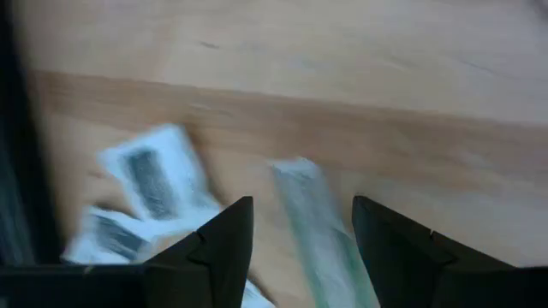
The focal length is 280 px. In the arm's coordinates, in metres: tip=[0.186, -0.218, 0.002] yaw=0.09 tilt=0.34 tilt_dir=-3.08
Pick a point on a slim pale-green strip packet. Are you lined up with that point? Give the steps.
Slim pale-green strip packet: at (321, 239)
Where the gripper would land: (306, 197)
Error right in the picture ≈ 0.007 m
Error up in the picture ≈ -0.020 m
Picture right, in the arm's axes = (cos(yaw), sin(yaw)) = (cos(0.09), sin(0.09)) = (0.996, 0.090)
Picture up, in the arm's axes = (-sin(yaw), cos(yaw)) = (-0.090, 0.996)
Move = error right × picture right + error up × picture up = 0.007 × (0.996, 0.090) + (-0.020) × (-0.090, 0.996) = (0.009, -0.019) m
New position = tip + move = (0.186, -0.218) + (0.009, -0.019) = (0.195, -0.237) m
Distance to move = √(0.009² + (-0.019)²) = 0.021 m
Lined up (within 0.02 m)? 0.021 ≥ 0.02, so no
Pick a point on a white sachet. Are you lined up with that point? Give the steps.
White sachet: at (151, 174)
Where the gripper would land: (306, 197)
Error right in the picture ≈ -0.073 m
Error up in the picture ≈ 0.003 m
Picture right, in the arm's axes = (cos(yaw), sin(yaw)) = (cos(0.09), sin(0.09)) = (0.996, 0.090)
Picture up, in the arm's axes = (-sin(yaw), cos(yaw)) = (-0.090, 0.996)
Move = error right × picture right + error up × picture up = -0.073 × (0.996, 0.090) + 0.003 × (-0.090, 0.996) = (-0.073, -0.004) m
New position = tip + move = (0.186, -0.218) + (-0.073, -0.004) = (0.113, -0.222) m
Distance to move = √((-0.073)² + (-0.004)²) = 0.073 m
Lined up (within 0.02 m)? 0.073 ≥ 0.02, so no
